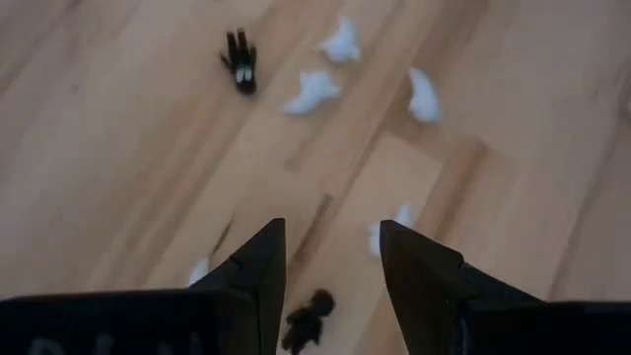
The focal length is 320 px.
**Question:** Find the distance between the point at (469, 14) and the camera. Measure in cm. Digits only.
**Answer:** 20.7

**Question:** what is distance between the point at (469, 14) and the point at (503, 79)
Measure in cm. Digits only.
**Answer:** 4.8

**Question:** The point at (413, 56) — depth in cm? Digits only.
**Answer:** 19.8

